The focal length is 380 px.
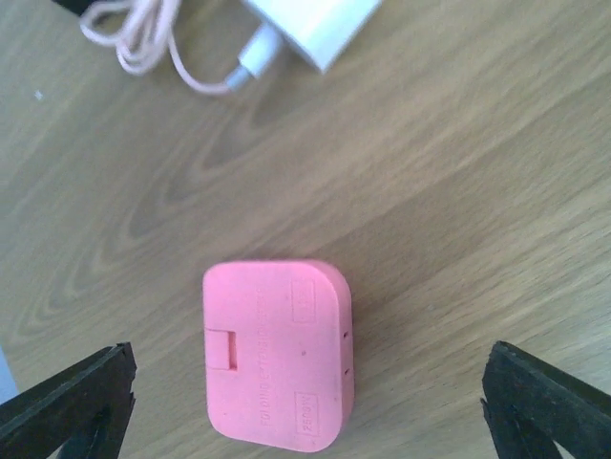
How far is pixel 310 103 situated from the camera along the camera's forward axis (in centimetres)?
14.2

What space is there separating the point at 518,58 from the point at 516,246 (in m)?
0.06

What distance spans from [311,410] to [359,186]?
0.256 feet

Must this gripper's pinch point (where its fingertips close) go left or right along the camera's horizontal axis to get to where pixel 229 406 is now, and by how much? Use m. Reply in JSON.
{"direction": "left", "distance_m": 0.028}

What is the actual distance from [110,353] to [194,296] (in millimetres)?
73

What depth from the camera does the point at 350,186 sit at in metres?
0.14

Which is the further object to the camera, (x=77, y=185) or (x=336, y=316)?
(x=77, y=185)

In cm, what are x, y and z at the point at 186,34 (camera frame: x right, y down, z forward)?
(-5.1, -8.7, 16.3)

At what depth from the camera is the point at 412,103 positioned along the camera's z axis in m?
0.13

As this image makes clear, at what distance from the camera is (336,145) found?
138 millimetres

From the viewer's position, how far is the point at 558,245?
0.11 meters

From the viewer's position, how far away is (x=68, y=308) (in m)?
0.19

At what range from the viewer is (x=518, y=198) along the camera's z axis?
0.384 feet

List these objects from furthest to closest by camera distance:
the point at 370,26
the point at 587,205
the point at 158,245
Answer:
1. the point at 158,245
2. the point at 370,26
3. the point at 587,205

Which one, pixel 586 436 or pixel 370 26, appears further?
pixel 370 26

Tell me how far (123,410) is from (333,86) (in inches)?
4.80

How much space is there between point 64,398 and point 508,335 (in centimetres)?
12.0

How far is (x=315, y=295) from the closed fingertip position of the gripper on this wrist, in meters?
0.03

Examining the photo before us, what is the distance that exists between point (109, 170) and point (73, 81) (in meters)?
0.05

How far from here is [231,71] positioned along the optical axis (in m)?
0.15

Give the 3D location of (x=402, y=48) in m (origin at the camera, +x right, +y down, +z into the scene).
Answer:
(0.034, -0.064, 0.130)

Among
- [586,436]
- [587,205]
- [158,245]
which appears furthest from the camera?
[158,245]

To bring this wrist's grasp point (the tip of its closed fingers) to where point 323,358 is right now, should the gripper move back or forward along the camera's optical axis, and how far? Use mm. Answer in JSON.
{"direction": "forward", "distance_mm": 27}

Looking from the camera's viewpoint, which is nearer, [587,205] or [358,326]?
[587,205]

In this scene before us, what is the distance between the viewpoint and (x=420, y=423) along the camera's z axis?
0.13 metres

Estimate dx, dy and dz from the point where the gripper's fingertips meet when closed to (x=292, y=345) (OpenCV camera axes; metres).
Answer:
(-0.005, 0.003, 0.031)

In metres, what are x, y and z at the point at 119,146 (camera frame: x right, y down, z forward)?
(-0.088, -0.041, 0.177)
